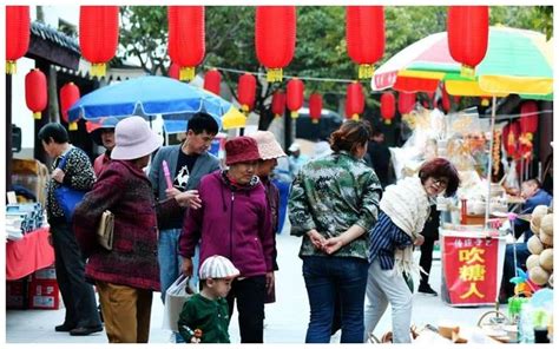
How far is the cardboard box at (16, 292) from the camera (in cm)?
1042.2
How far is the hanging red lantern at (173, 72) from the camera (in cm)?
2086.7
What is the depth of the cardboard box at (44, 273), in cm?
1031.2
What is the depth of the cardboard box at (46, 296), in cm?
1041.4
